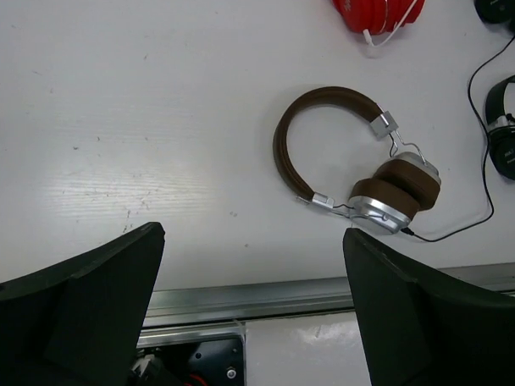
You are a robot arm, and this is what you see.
Operator: Moving sideways, through which edge could the brown headband leave the frame after the shorter trip: left or right?
[A] left
[B] right
Robot: B
Operator: Would the right arm have the shorter reach to the headphones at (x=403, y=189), if arms stood at the photo's left and right edges?
[A] yes
[B] no
Robot: A
Operator: If you pan a magnifier downward starting at the photo's top edge, which of the headphones or the brown headband does it pass over first?
[A] the brown headband
[B] the headphones
Robot: A
